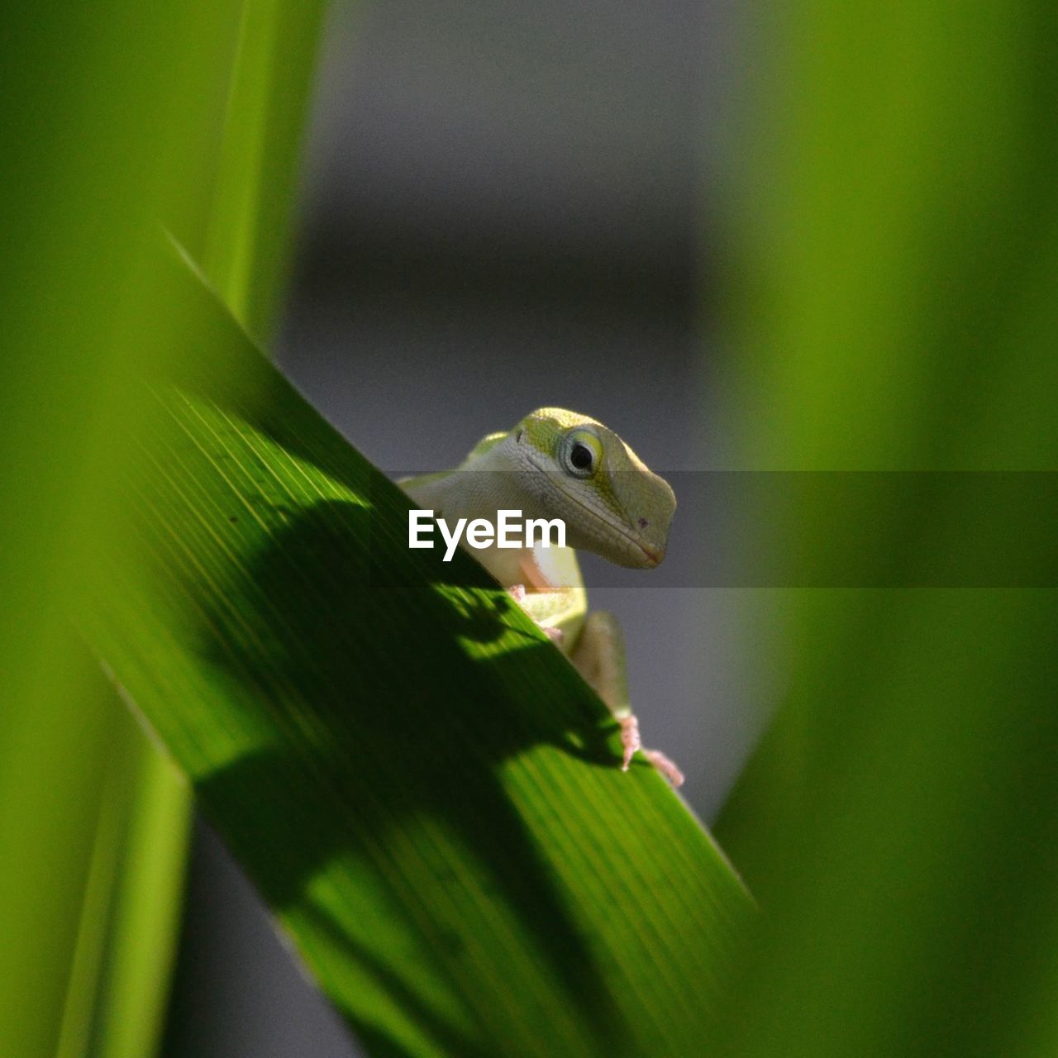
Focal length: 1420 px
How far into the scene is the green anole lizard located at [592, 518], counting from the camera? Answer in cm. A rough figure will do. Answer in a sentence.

In this image, the depth of the green anole lizard located at [592, 518] is roughly 10 cm.

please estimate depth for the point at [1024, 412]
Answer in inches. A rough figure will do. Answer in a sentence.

Along the camera's viewing axis, the point at [1024, 412] is 2 in out.

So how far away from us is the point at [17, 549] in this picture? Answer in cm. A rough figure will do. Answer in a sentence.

From the viewpoint of this photo, the point at [17, 549] is 4 cm away.

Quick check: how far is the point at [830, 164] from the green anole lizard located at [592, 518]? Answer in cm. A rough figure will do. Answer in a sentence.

The point at [830, 164] and the green anole lizard located at [592, 518] sit about 4 cm from each other.

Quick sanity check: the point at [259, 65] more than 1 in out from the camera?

Yes.

